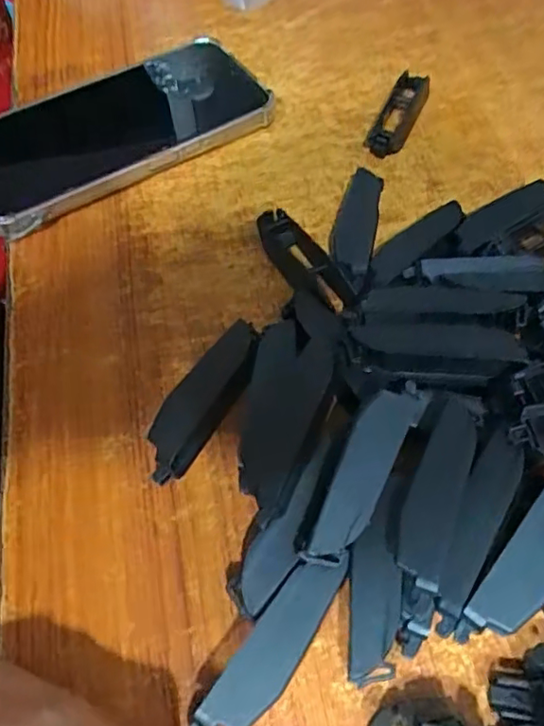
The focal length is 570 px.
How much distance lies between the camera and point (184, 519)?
0.22m

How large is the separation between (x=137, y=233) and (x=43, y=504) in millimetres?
141

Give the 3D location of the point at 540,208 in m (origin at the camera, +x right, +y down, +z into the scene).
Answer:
(0.135, -0.078, 0.280)

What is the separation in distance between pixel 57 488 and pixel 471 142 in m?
0.28

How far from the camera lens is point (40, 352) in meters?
0.27

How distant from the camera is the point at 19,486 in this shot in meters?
0.23

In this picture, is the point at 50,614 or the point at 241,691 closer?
the point at 241,691

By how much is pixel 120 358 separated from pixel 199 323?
38mm

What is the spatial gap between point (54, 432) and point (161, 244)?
4.21 inches

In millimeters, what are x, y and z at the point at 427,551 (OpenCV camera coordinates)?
(50, 61, 184)

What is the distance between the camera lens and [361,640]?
0.18 m

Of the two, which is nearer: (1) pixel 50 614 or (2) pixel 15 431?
(1) pixel 50 614

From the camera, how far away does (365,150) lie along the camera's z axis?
32.6 cm

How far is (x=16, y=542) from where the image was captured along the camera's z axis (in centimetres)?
22.2

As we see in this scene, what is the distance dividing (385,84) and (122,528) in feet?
1.00

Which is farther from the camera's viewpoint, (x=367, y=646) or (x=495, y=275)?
(x=495, y=275)

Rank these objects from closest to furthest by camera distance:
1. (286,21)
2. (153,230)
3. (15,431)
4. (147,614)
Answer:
1. (147,614)
2. (15,431)
3. (153,230)
4. (286,21)

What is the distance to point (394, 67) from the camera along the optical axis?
370 mm

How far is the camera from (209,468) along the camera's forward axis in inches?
9.14

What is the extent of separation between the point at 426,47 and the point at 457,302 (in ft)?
0.81

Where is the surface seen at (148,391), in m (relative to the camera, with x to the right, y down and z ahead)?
(-0.053, 0.012, 0.251)

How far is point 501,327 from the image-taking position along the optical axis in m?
0.23

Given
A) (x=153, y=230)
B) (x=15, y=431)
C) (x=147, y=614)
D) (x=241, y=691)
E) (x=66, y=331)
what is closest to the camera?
(x=241, y=691)
